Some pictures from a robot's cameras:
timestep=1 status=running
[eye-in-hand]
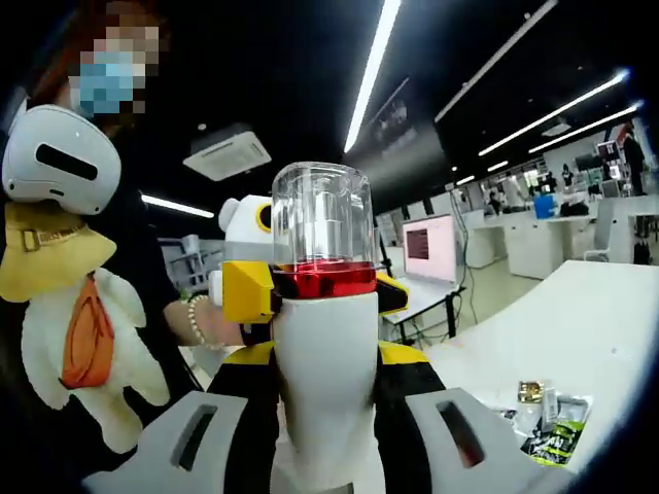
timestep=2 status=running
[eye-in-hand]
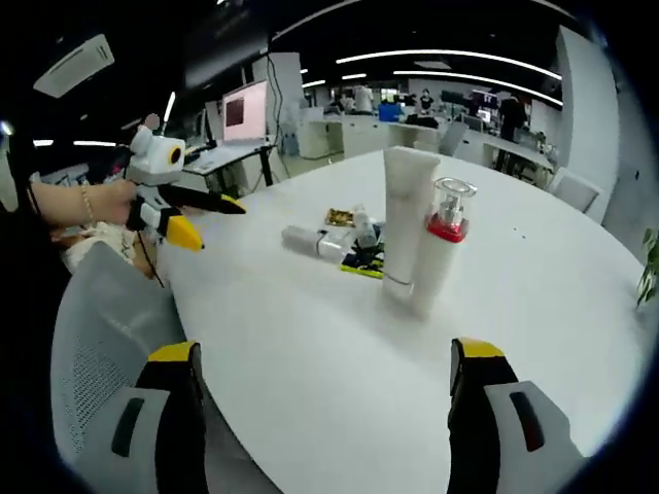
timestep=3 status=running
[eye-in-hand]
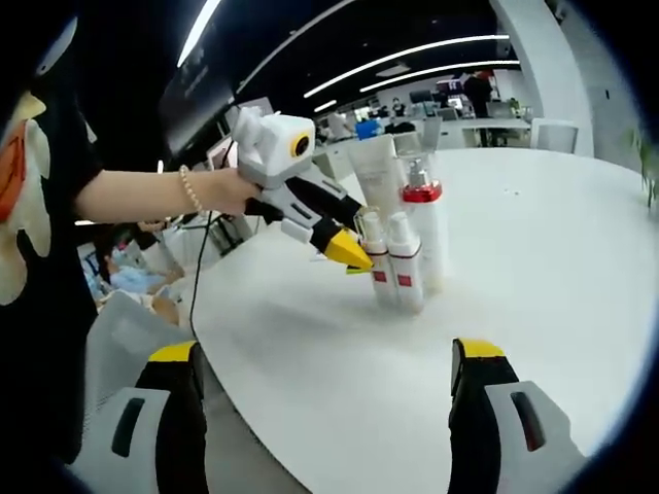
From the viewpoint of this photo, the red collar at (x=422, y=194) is 191 millimeters away.
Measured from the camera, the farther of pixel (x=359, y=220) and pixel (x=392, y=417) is pixel (x=359, y=220).
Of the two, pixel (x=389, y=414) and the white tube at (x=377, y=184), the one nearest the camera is pixel (x=389, y=414).
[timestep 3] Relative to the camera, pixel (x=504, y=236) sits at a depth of 263 millimeters.
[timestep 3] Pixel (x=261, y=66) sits 2644 millimeters from the camera.
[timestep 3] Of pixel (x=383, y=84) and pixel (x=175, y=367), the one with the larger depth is pixel (x=383, y=84).
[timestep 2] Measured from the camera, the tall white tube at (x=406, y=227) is 217 millimeters away.
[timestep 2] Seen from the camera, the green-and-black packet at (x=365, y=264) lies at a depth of 340 millimeters.
